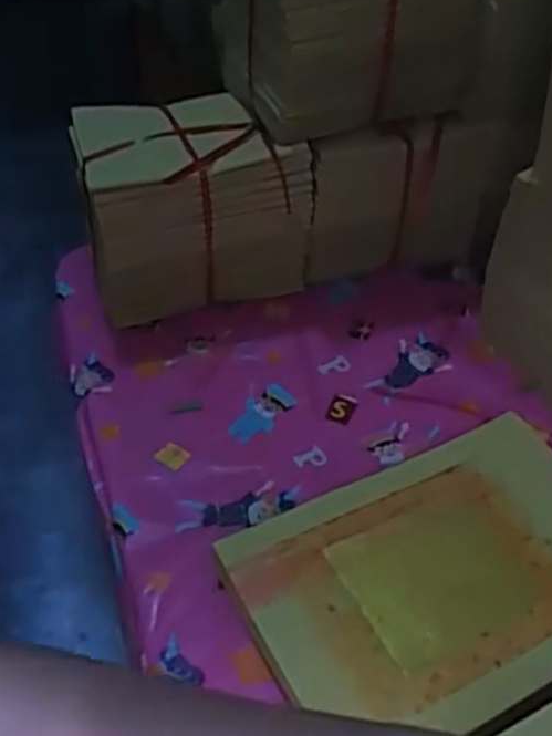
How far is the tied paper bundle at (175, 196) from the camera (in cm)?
68.3
